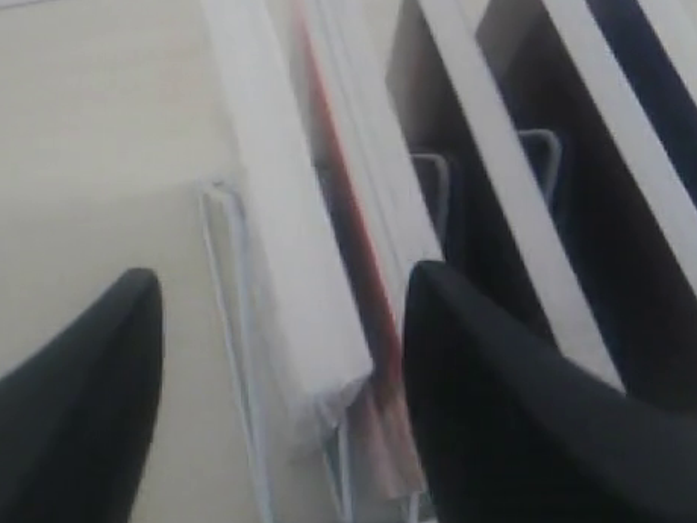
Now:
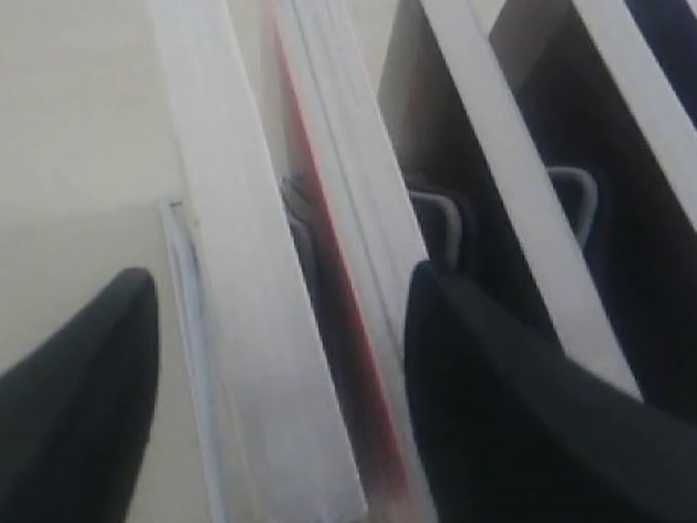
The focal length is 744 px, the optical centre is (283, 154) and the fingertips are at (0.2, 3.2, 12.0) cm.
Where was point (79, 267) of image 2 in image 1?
[128, 241]
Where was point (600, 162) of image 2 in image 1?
[566, 126]
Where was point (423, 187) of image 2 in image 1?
[421, 150]
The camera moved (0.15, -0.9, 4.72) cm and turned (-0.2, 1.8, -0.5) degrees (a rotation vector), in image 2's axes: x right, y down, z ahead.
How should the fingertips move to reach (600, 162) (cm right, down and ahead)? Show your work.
Match in image 1: (566, 126)
Lens distortion: small
Without the rotation = (566, 126) rotated by (0.2, -1.8, 0.5) degrees = (540, 126)
Parallax in x = 540 - 600 = -60 px
Pixels from centre = 540 - 283 = 257 px
Depth = (focal length * move right - pixels from centre * move ahead) / parallax = (744 * 0.15 - 257 * 4.72) / (-60) = (111.6 - 1213.04) / (-60) = -1101.44 / (-60) = 18.4 cm
Right of the camera = (x - centre x) * depth / focal length = (600 - 283) * 18.4 / 744 = 7.8 cm
Down from the camera = (y - centre y) * depth / focal length = (162 - 154) * 18.4 / 744 = 0.2 cm
From the fingertips = (right, down, depth) - fingertips = (7.8, 0.2, 18.4) - (0.2, 3.2, 12.0) = (7.6, -3.0, 6.4) cm
Between the fingers? no
